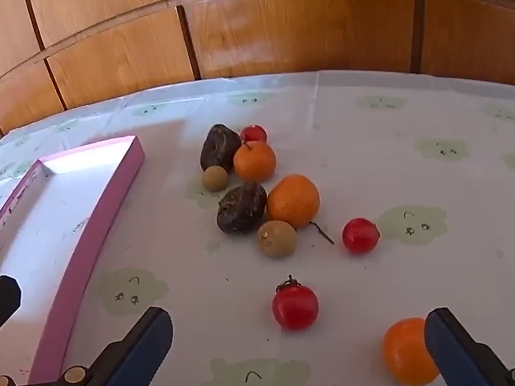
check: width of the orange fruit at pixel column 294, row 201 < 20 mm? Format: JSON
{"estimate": false}
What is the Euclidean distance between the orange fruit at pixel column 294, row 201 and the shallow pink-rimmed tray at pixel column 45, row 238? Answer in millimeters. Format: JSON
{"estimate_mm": 275}
